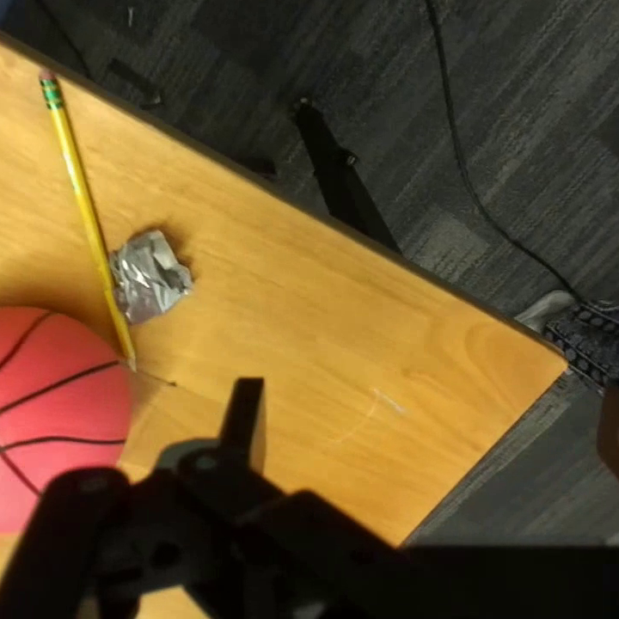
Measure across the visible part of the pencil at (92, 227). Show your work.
Real span ~ 17.7 cm
Opposite edges: (46, 72), (136, 370)
Span in the image = sqrt((136 - 46)**2 + (370 - 72)**2) = 311 px
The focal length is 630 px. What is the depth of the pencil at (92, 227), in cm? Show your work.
Depth = focal length * real span / span in the image = 630 * 17.7 / 311 = 35.9 cm
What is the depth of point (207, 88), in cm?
129.1
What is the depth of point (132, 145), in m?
0.328
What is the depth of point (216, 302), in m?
0.380
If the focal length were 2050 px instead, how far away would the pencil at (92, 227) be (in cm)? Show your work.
Depth = focal length * real span / span in the image = 2050 * 17.7 / 311 = 116.7 cm
